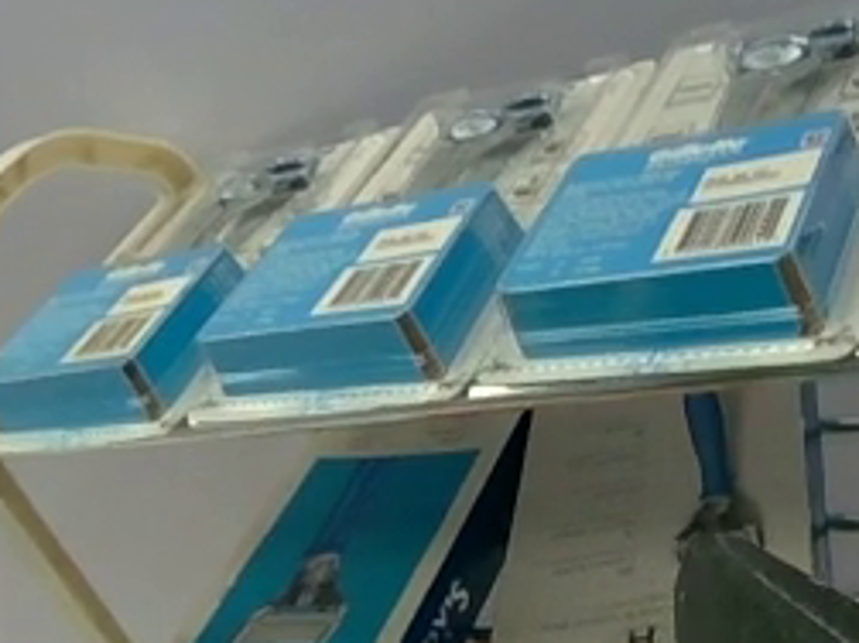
* **object width the blue box @ (710, 237) (inches):** 3.4
* **direct distance the blue box @ (710, 237)–the blue pack @ (367, 295) (inches):** 4.0
